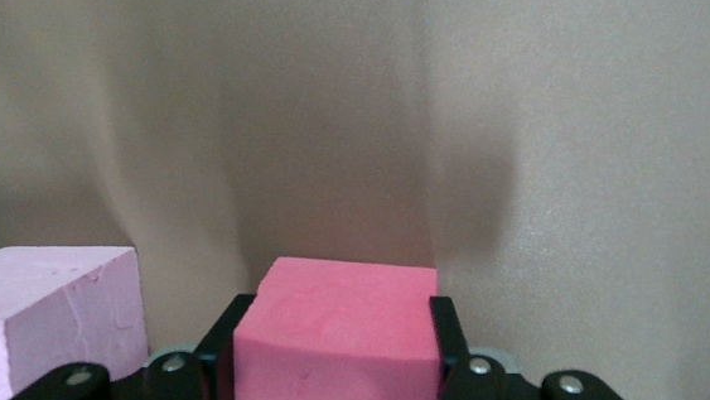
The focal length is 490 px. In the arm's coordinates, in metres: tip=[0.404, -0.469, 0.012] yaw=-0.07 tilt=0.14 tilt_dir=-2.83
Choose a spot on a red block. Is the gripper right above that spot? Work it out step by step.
Red block: pixel (332, 342)
Going straight down, the gripper lands at: (342, 336)
Error right in the picture ≈ 0.005 m, ignoring height (the point only appears left of the landing spot because of the viewpoint)
Error up in the picture ≈ 0.017 m
Picture right, in the arm's axes = (cos(yaw), sin(yaw)) = (cos(-0.07), sin(-0.07)) = (0.998, -0.070)
Picture up, in the arm's axes = (-sin(yaw), cos(yaw)) = (0.070, 0.998)
Move = error right × picture right + error up × picture up = 0.005 × (0.998, -0.070) + 0.017 × (0.070, 0.998) = (0.006, 0.017) m
New position = tip + move = (0.404, -0.469) + (0.006, 0.017) = (0.410, -0.452) m
Distance to move = √(0.006² + 0.017²) = 0.018 m
Lined up (within 0.02 m)? 0.018 < 0.02, so yes
